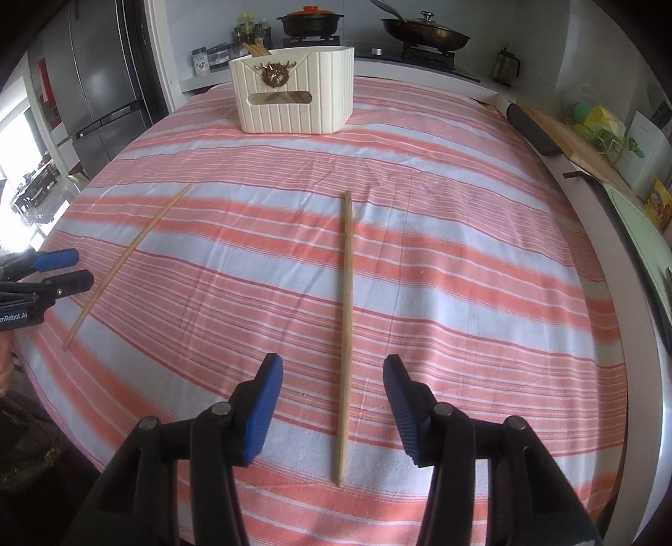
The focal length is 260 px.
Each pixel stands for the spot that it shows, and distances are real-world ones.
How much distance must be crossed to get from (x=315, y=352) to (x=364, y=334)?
0.109 feet

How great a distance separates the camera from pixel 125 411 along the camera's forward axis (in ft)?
0.409

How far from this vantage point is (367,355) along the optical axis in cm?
15.5

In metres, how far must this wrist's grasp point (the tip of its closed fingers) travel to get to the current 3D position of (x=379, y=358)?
0.038

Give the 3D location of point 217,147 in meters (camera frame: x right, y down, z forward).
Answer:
(-0.165, -0.208, 0.306)

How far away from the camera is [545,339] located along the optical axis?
153 millimetres

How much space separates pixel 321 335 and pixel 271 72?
1.062 ft

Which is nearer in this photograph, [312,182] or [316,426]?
[316,426]

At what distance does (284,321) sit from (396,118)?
0.370 m

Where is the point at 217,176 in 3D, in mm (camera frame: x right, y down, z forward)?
(-134, -135, 262)

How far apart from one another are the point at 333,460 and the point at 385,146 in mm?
332

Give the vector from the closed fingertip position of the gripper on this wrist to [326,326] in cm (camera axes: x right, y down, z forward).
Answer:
(-0.4, -1.3, 3.7)

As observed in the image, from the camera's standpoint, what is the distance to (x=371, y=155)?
0.912 ft

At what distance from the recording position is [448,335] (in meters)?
0.159

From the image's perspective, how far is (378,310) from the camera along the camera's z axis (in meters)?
0.172

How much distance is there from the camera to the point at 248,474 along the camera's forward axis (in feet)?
0.369

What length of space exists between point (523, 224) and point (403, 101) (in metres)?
0.368

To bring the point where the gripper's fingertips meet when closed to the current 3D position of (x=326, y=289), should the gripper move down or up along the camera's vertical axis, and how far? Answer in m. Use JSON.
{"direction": "up", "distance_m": 0.037}

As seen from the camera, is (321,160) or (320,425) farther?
(321,160)

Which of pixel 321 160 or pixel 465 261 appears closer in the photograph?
pixel 465 261

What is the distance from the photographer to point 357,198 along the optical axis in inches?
9.19

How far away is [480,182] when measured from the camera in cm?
25.6

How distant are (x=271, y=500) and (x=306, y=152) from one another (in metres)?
0.334

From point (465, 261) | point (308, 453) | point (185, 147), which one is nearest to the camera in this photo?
point (308, 453)

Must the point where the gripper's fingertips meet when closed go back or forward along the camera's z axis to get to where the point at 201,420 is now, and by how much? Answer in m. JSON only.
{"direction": "back", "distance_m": 0.062}

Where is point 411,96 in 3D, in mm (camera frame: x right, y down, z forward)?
(180, -436, 439)

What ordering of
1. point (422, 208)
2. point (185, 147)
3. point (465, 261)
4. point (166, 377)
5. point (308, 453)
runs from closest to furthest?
point (308, 453)
point (166, 377)
point (465, 261)
point (422, 208)
point (185, 147)
